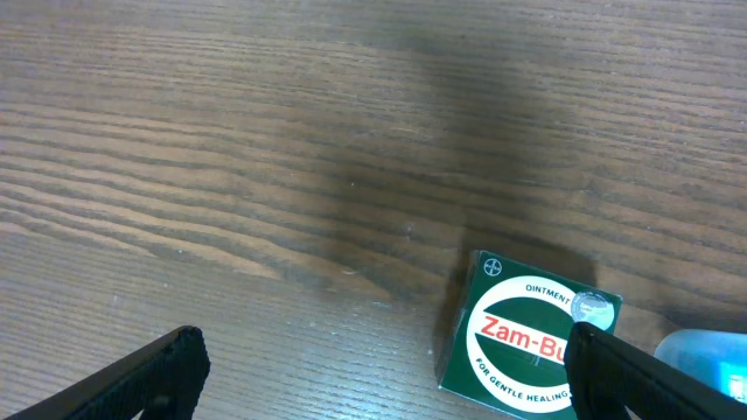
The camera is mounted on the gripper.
**which way to nudge the arm for the small green Zam-Buk box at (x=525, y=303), left or right**
I'd say right.

**Along the approach direction, how far must the gripper still advance to reach the small green Zam-Buk box, in m? No need to be exact.**
The small green Zam-Buk box: 0.06 meters.

